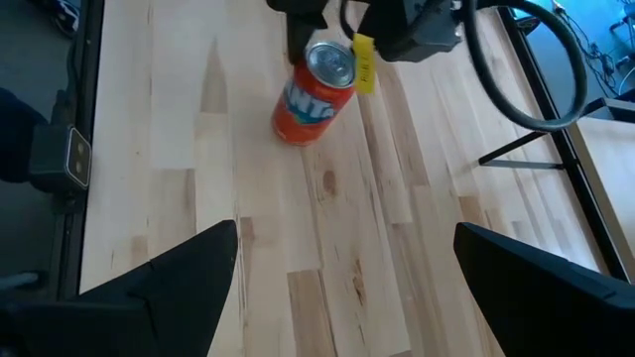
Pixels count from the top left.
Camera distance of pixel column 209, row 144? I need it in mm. 363 millimetres
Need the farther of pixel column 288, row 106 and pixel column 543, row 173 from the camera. pixel column 543, row 173
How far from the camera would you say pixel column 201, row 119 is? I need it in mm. 370 millimetres
